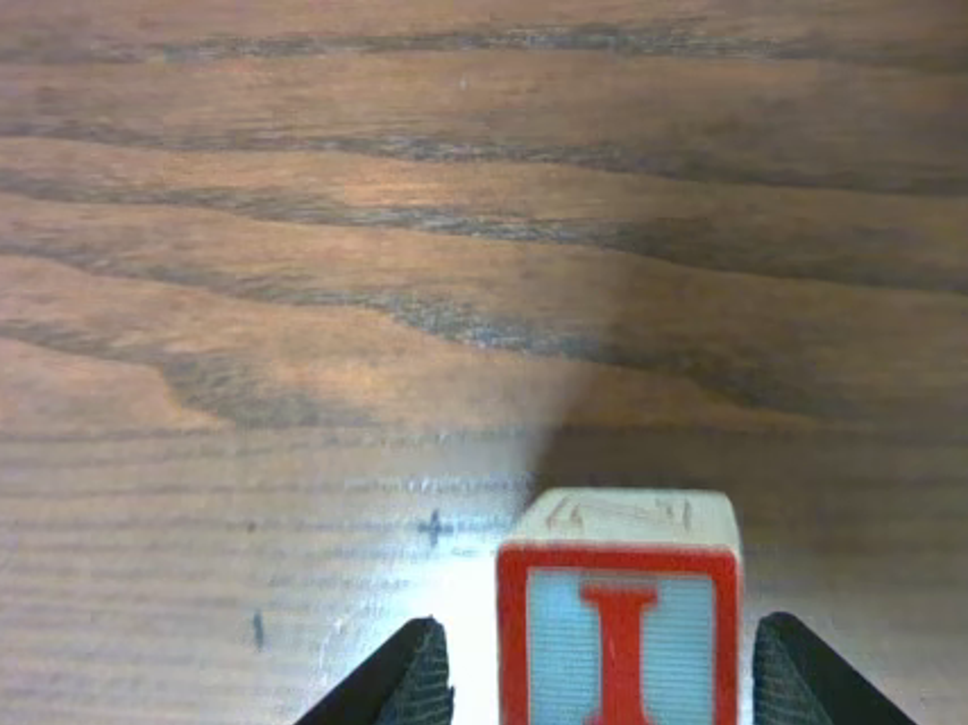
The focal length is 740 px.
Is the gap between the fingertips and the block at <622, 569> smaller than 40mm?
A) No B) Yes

B)

